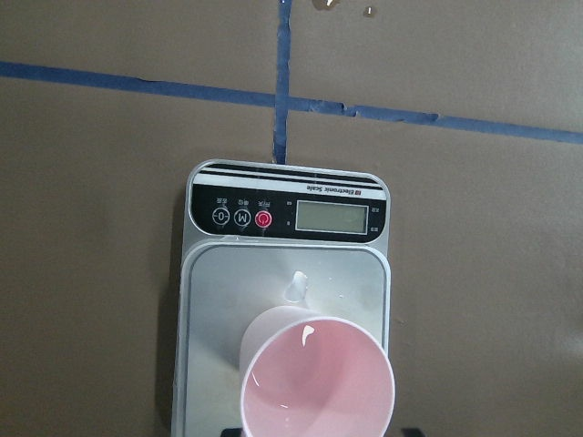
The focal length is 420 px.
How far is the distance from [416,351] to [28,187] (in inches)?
12.34

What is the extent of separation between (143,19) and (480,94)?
27.2 centimetres

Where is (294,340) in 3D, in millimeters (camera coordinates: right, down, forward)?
(2, 81, 285)

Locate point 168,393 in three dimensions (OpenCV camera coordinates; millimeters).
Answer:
(-88, 123, 301)

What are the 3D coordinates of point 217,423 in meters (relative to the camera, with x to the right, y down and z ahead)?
(-0.048, 0.131, 0.273)

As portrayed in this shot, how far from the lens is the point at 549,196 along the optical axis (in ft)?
1.229

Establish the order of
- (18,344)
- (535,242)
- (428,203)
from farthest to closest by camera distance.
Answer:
(535,242) → (428,203) → (18,344)

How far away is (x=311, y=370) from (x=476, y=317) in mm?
164

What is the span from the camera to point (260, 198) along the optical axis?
29.4 cm

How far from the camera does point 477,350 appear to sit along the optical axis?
0.359 m

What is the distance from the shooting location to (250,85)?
0.314 m

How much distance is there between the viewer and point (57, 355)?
0.936ft

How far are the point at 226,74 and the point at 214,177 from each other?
0.082m

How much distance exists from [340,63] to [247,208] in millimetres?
138

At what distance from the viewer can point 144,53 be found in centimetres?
29.8

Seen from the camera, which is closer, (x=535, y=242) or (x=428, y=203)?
(x=428, y=203)

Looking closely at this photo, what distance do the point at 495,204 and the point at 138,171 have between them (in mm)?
289

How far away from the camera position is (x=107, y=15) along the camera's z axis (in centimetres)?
29.2

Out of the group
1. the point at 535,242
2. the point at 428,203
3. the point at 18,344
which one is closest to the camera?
the point at 18,344

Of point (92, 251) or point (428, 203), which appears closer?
point (92, 251)

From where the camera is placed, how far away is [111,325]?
29.3cm

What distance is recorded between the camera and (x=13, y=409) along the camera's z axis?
0.279 meters

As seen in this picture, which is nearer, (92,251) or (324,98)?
(92,251)
